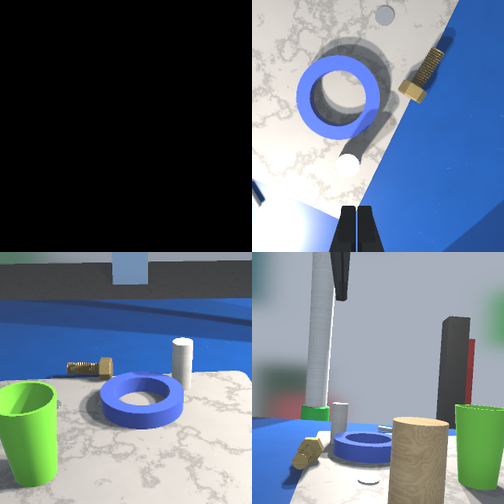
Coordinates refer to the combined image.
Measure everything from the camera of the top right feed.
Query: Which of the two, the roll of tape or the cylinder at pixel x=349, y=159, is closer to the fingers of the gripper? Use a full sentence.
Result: In the comparison of the roll of tape and the cylinder at pixel x=349, y=159, the gripper's nearest is the cylinder.
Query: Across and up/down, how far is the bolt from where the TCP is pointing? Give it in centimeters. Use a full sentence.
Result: To aim the arm at the bolt, jog it 8.4 centimeters right and 6.5 centimeters up.
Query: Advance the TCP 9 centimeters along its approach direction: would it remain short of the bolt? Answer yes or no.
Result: Yes.
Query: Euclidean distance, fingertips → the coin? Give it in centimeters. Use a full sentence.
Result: Distance from the claw tips to the coin is estimated at 29.5 centimeters.
